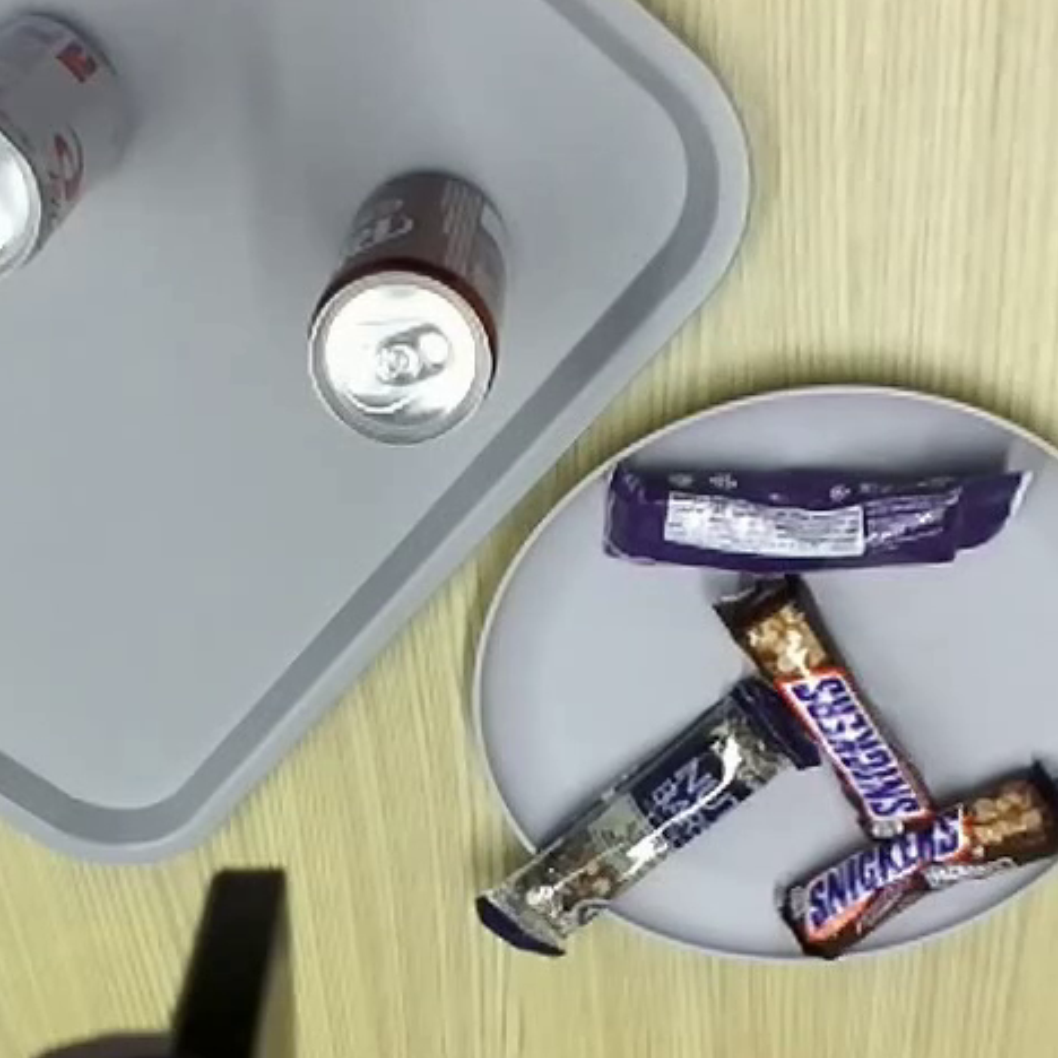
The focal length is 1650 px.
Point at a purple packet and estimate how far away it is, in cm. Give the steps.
Location: (767, 523)
Edge pixels: (607, 517), (1004, 524)
Span in pixels = sqrt((1004 - 607)^2 + (524 - 517)^2) = 397 px
Actual span ≈ 14.2 cm
Distance from the camera = focal length * actual span / span in pixels = 1650 * 14.2 / 397 = 59.0 cm
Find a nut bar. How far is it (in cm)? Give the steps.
Location: (738, 749)
Edge pixels: (496, 933), (786, 716)
Span in pixels = sqrt((786 - 496)^2 + (933 - 716)^2) = 362 px
Actual span ≈ 15.3 cm
Distance from the camera = focal length * actual span / span in pixels = 1650 * 15.3 / 362 = 69.7 cm
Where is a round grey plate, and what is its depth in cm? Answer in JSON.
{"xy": [1000, 640], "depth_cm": 64.0}
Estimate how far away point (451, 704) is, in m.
0.68
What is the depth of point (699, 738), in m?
0.66
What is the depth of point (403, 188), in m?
0.55
